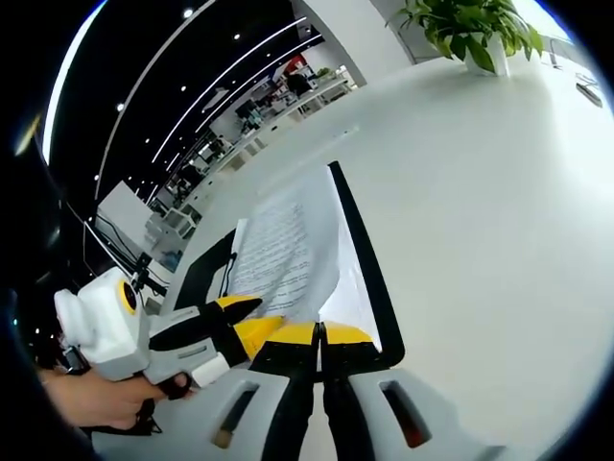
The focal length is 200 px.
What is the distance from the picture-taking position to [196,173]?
4.035 meters

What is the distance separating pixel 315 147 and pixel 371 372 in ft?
1.620

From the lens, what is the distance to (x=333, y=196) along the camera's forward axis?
26.3cm

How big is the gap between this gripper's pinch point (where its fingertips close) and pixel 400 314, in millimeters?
56

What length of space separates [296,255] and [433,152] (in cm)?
21.1

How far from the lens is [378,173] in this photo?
0.247 metres

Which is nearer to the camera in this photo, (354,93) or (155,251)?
(354,93)

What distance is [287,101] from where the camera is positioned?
3.897 m

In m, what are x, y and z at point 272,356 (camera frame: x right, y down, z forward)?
(-0.017, 0.049, 0.069)

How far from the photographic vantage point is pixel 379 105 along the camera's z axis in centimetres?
44.3

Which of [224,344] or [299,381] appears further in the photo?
[224,344]

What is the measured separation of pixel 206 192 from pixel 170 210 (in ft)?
2.911

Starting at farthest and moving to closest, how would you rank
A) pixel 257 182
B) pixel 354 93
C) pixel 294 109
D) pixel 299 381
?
pixel 294 109 > pixel 354 93 > pixel 257 182 > pixel 299 381

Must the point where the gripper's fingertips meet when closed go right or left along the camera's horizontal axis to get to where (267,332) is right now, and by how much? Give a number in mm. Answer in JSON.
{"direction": "left", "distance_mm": 45}

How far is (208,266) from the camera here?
1.302 feet

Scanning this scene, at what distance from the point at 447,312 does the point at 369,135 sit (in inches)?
13.08

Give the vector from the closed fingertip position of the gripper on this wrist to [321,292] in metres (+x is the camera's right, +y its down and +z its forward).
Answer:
(0.001, -0.014, 0.039)

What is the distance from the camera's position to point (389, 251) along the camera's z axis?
0.166 metres

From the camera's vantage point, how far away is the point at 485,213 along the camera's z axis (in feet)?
0.405

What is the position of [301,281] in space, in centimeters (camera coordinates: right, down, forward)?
(-1.3, 4.5, 19.0)

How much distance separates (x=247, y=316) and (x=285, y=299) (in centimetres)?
5.5

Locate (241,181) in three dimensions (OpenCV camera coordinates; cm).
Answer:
(-29.4, -21.0, 74.8)

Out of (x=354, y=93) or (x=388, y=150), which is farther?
(x=354, y=93)

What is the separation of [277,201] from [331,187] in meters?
0.112

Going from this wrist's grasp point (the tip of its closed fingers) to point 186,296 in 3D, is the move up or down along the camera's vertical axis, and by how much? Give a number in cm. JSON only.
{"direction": "down", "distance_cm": 8.1}

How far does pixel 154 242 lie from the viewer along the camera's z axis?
3.105m

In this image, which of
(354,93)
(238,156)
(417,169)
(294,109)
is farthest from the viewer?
(238,156)
